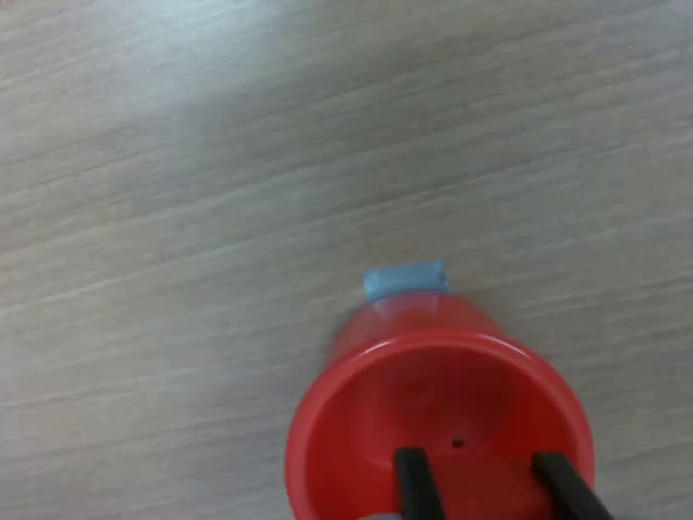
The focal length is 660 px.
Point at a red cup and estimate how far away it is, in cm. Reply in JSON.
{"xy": [440, 416], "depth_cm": 27.1}
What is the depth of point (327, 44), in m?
0.248
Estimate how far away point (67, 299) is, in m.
0.272
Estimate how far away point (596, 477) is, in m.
0.286
